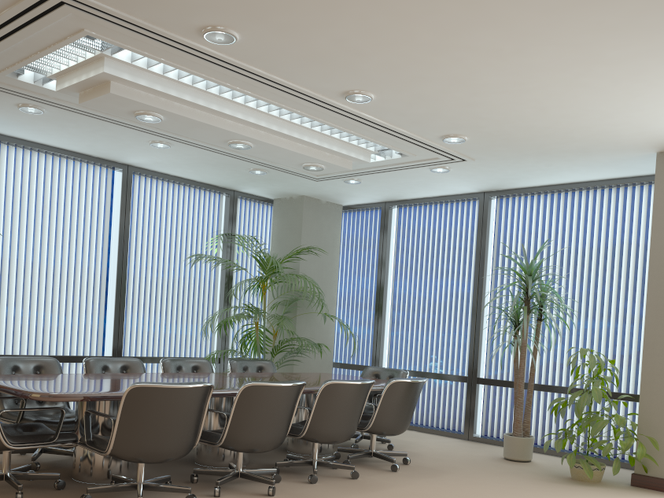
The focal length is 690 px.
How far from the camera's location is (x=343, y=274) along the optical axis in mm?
10226

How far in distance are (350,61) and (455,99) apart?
102 cm

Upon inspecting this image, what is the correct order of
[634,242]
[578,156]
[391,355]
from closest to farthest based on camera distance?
[578,156], [634,242], [391,355]

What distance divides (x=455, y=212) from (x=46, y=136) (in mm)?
4914

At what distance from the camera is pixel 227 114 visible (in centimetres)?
578

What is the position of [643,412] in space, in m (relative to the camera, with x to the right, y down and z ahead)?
(2.83, 1.48, 6.22)

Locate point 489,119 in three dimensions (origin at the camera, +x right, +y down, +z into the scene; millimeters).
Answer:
(1277, -1038, 5843)

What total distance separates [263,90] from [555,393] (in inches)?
188

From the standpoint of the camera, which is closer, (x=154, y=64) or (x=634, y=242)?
(x=154, y=64)

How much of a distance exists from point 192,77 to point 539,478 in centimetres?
459

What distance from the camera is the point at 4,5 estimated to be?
4.25m

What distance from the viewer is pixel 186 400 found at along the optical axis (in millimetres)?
4398

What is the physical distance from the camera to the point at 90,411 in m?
4.51

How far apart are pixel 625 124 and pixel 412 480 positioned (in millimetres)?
3397

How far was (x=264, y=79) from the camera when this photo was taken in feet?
17.0

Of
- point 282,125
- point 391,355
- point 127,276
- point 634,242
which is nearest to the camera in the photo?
point 282,125

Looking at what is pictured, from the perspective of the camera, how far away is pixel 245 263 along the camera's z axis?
9727 millimetres

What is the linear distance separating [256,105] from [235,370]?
3009mm

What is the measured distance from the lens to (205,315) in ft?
30.1

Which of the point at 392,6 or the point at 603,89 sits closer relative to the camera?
the point at 392,6

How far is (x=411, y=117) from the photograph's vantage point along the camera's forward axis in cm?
592

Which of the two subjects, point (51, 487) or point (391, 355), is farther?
point (391, 355)

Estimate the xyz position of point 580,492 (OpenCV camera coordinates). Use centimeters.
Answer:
(212, 207, 574)
